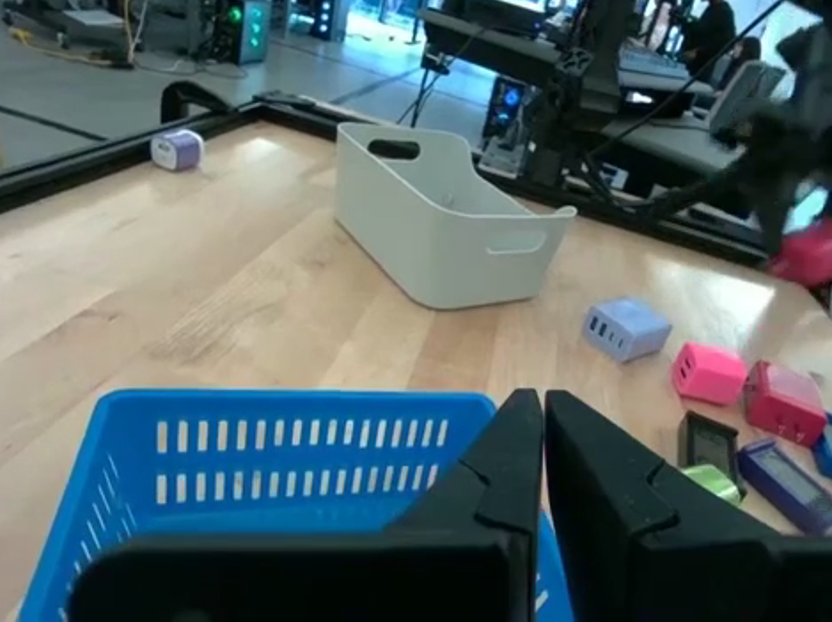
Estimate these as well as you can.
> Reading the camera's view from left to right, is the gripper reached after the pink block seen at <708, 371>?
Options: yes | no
no
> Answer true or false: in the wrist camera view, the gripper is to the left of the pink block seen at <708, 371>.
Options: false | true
true
